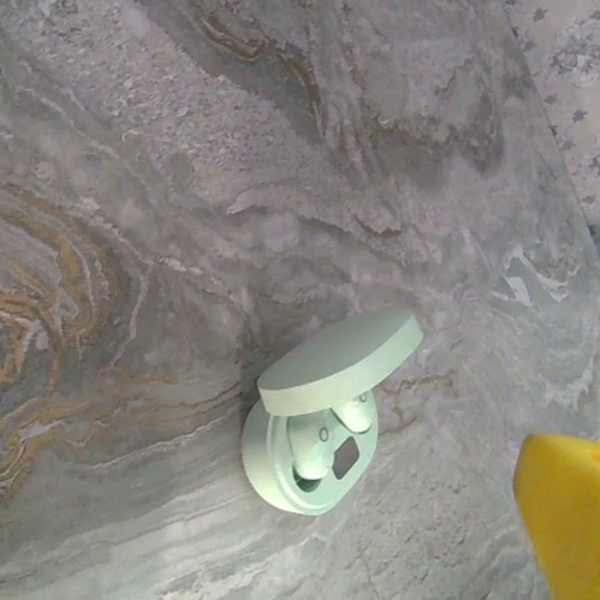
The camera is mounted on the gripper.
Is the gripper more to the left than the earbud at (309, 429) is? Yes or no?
Yes.
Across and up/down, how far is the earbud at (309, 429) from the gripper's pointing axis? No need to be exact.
Right by 0.02 metres and down by 0.05 metres.
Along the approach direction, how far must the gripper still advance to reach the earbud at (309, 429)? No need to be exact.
About 0.06 metres.
